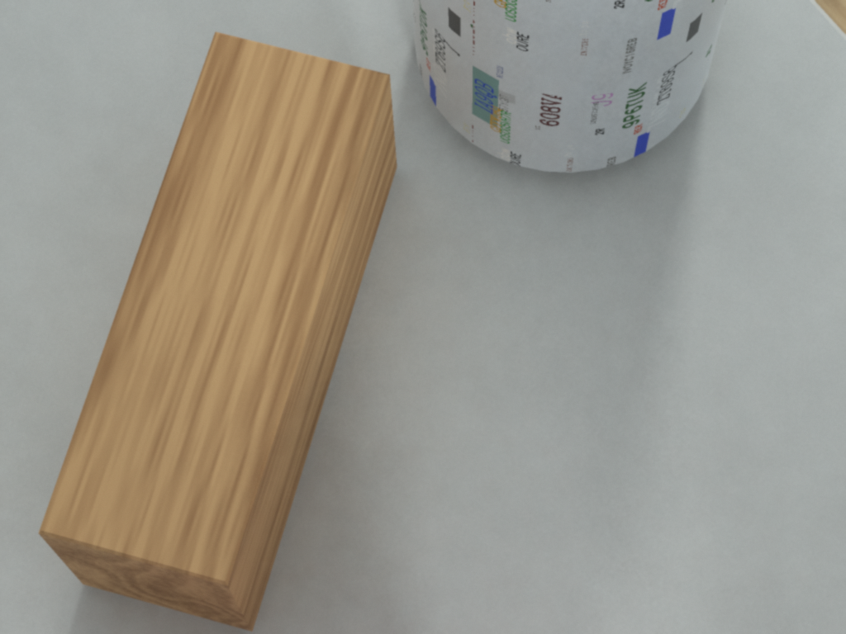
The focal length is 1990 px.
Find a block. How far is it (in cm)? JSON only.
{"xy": [227, 333], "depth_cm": 43.3}
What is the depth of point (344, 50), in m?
0.515
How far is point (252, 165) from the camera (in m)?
0.446
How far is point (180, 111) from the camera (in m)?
0.510
